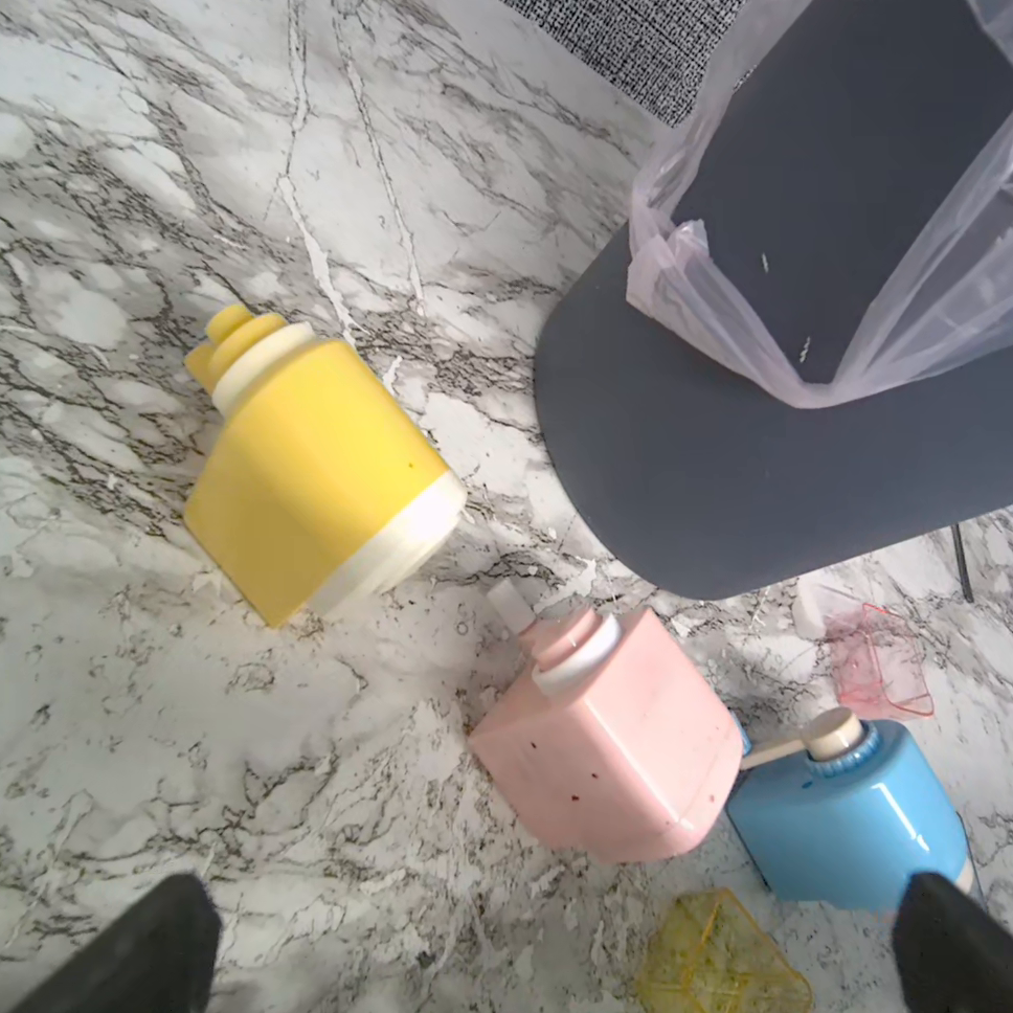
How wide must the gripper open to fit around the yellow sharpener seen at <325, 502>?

~0.086 metres.

